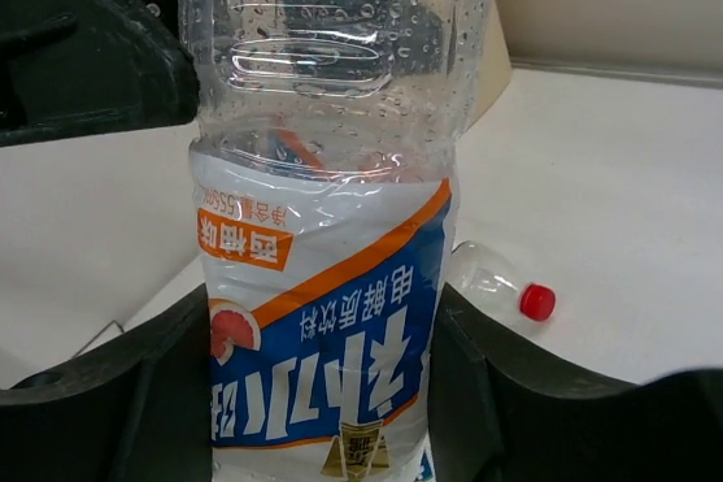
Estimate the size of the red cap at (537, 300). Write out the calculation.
Actual size ≈ 3.1 cm
Endpoints: (531, 319), (543, 286)
Size in pixels = √((543 − 531)² + (319 − 286)²) = 35 px
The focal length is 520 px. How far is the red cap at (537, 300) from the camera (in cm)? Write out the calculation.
Distance = focal length × actual size ÷ size in pixels = 520 × 3.1 ÷ 35 = 46.1 cm
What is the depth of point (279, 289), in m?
0.10
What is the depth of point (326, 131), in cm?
9.9
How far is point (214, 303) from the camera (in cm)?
10.7
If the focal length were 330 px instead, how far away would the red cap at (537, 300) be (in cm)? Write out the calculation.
Distance = focal length × actual size ÷ size in pixels = 330 × 3.1 ÷ 35 = 29.2 cm
